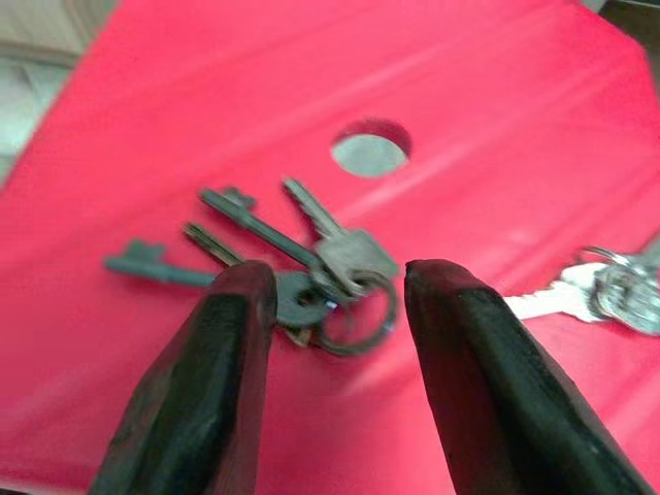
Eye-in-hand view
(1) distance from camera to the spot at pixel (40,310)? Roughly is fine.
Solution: Around 5 inches
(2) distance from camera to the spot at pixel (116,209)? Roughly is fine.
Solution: Around 6 inches
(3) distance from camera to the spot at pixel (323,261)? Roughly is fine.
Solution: Around 5 inches
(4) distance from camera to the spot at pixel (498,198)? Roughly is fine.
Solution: Around 6 inches
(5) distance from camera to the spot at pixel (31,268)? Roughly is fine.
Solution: Around 5 inches
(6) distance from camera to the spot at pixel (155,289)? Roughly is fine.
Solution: Around 5 inches
